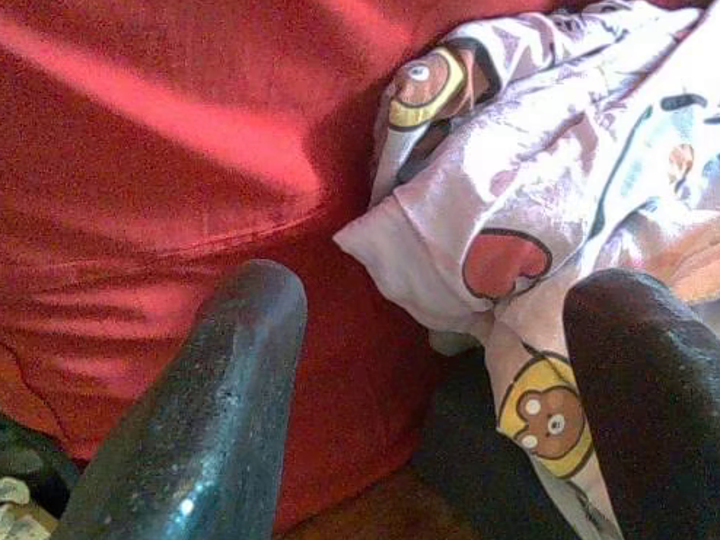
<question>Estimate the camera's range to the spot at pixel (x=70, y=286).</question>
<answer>~32.3 cm</answer>
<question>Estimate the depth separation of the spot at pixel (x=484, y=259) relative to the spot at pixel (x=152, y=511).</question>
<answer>~32.6 cm</answer>
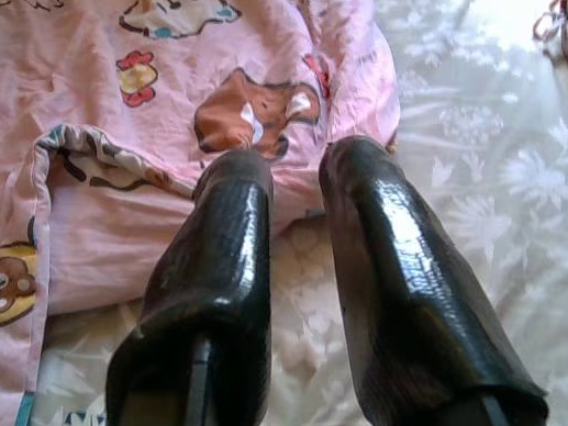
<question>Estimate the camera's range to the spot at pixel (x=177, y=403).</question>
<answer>~6.7 cm</answer>
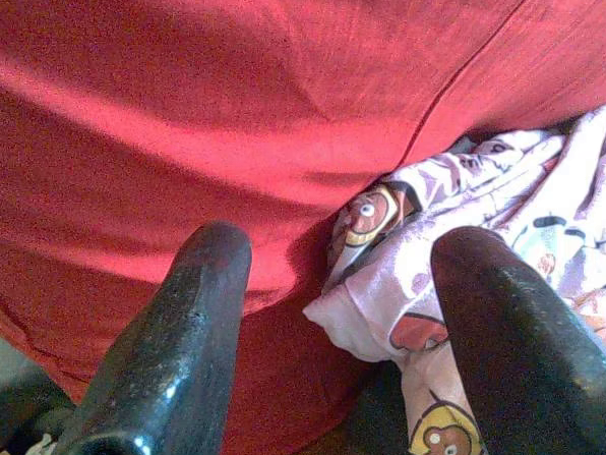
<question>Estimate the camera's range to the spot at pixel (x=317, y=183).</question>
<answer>~24.4 cm</answer>
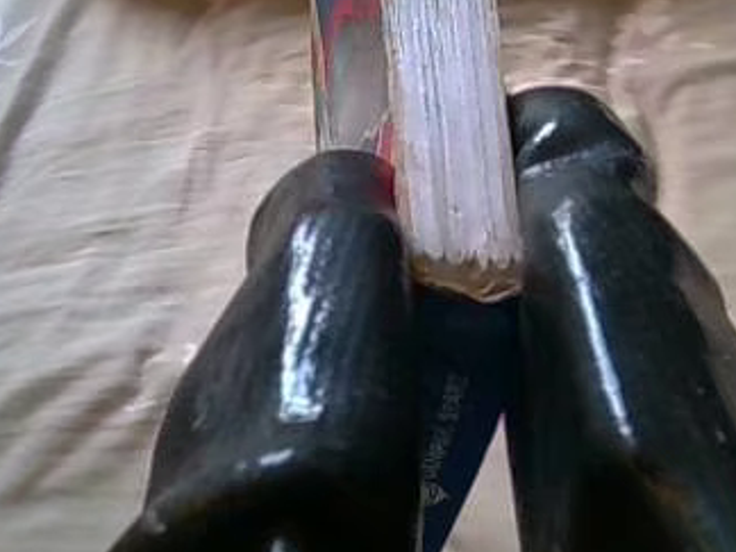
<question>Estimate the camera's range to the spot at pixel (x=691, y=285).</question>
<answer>~6.8 cm</answer>
